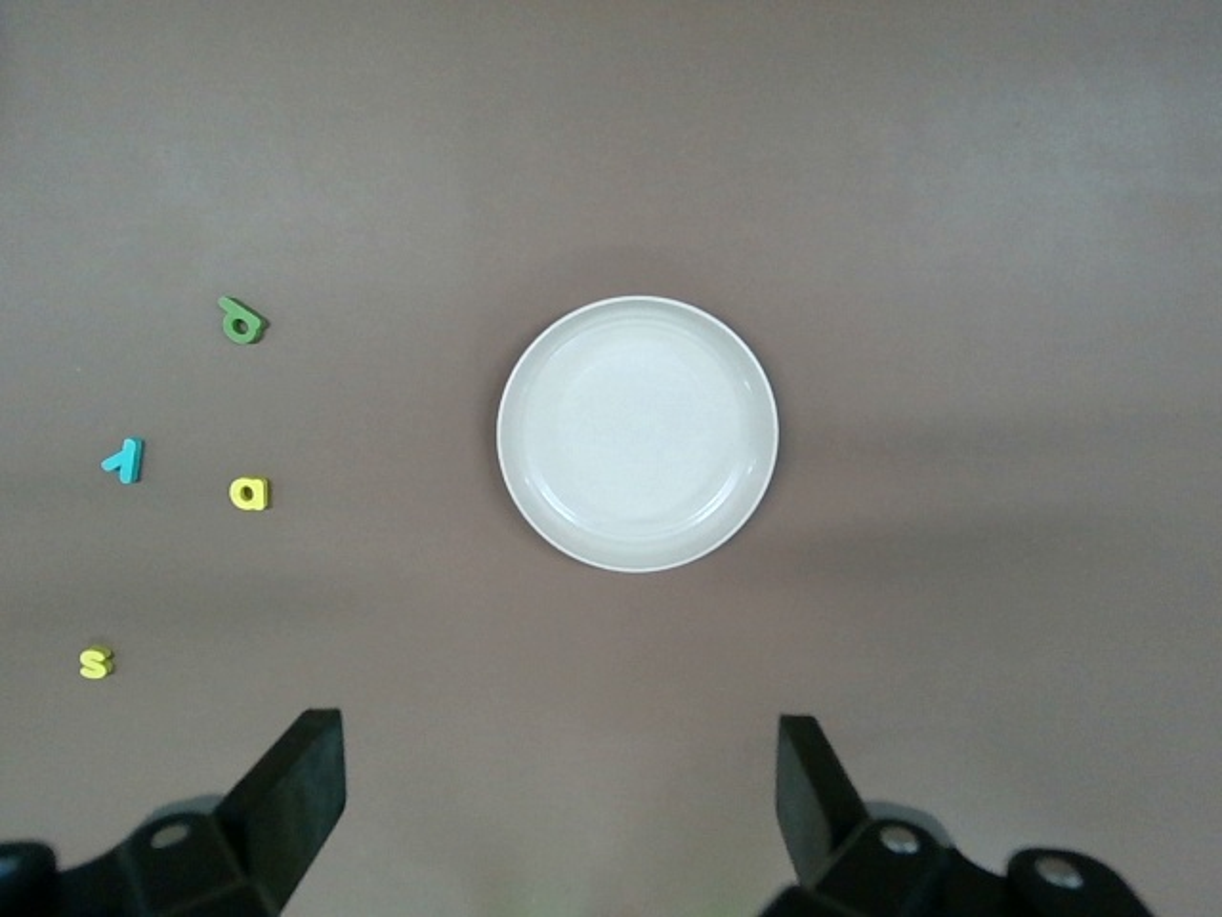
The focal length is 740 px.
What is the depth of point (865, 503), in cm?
55.9
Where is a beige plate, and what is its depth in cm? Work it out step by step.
Location: (640, 432)
Endpoints: (497, 434), (778, 434)
Size in pixels = 778 − 497 = 281 px
Actual size ≈ 19.9 cm
Depth = focal length × actual size ÷ size in pixels = 740 × 19.9 ÷ 281 = 52.4 cm
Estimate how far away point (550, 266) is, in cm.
51.9
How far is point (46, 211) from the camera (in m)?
0.508
